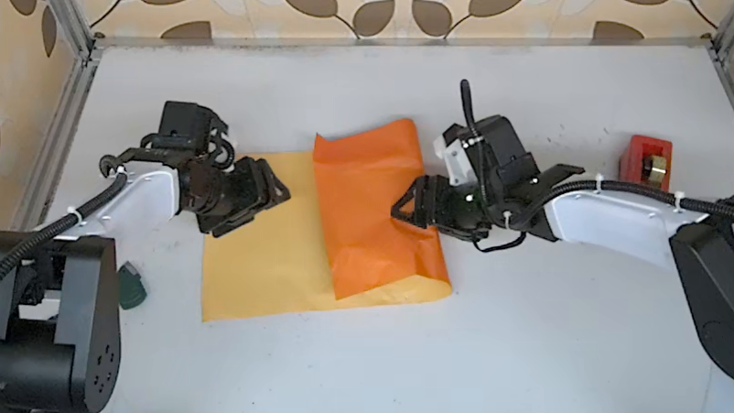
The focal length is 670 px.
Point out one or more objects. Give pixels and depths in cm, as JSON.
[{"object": "red tape dispenser", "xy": [645, 161], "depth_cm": 97.9}]
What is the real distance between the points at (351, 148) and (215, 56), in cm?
37.5
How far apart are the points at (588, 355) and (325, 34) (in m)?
0.695
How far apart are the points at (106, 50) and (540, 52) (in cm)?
79.0
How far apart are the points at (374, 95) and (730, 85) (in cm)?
79.1
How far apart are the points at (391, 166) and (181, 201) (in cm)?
36.8
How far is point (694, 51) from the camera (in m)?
1.219
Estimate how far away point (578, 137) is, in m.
1.095
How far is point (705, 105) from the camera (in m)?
1.142
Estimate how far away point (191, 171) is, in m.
0.703
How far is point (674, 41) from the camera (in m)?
1.246
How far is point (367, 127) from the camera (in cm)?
104.0
